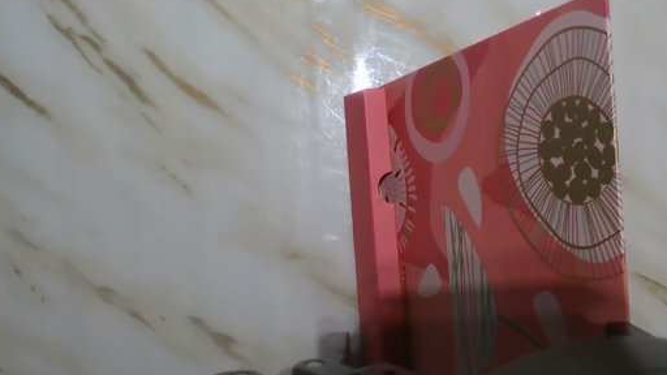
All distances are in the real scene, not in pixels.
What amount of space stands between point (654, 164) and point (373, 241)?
0.210 metres

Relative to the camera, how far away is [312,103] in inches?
16.82

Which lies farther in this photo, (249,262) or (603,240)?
(249,262)

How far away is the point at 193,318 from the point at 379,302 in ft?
0.453

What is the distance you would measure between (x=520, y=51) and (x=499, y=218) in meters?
0.081

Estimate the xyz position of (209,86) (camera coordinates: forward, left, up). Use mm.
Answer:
(432, 89, 72)

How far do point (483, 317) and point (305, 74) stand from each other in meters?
0.216

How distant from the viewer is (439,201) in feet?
1.129

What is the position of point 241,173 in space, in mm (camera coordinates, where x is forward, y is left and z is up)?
(431, 66, 10)

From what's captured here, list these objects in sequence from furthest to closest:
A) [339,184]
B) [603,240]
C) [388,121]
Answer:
[339,184]
[388,121]
[603,240]

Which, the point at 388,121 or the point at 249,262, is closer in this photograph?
the point at 388,121

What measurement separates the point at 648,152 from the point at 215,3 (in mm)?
328

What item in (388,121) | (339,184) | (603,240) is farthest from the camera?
(339,184)

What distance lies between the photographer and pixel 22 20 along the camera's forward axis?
0.439 metres

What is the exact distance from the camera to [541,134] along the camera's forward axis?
25.7cm

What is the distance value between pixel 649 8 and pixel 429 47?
0.521 feet

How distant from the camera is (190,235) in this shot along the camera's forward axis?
17.10 inches

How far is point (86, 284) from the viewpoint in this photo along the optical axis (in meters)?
0.439

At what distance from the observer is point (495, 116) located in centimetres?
28.8

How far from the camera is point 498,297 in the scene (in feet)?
0.970

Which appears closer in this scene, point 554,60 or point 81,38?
point 554,60

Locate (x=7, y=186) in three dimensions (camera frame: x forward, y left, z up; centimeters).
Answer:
(44.2, 23.4, 0.0)

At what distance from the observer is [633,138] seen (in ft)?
1.351
